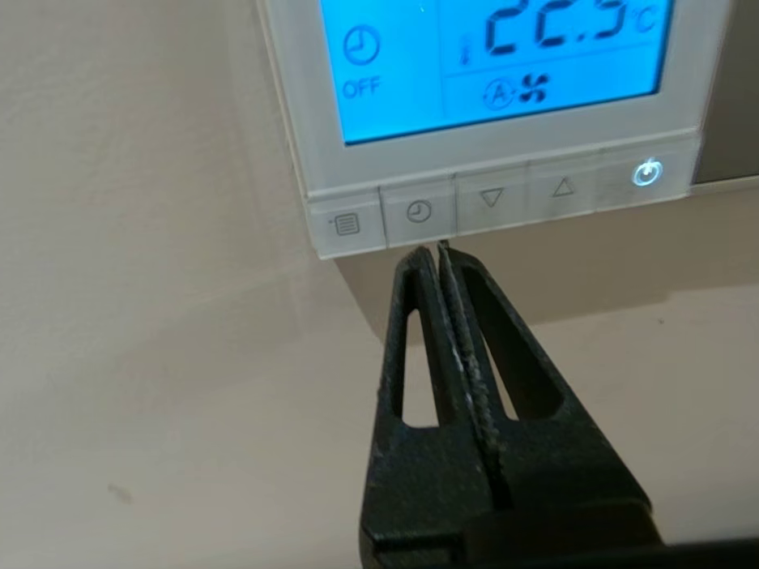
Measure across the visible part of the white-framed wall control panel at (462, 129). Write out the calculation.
Physical size ≈ 8.3 cm
Endpoints: (288, 129), (701, 129)
Apparent size = 701 − 288 = 413 px
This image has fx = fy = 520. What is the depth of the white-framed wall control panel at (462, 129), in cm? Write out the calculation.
Depth = focal length × physical size ÷ apparent size = 520 × 8.3 ÷ 413 = 10.5 cm
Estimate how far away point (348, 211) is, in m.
0.107
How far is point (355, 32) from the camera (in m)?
0.088
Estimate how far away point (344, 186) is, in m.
0.104
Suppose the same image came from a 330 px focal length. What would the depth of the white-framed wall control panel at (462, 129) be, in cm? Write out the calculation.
Depth = focal length × physical size ÷ apparent size = 330 × 8.3 ÷ 413 = 6.6 cm
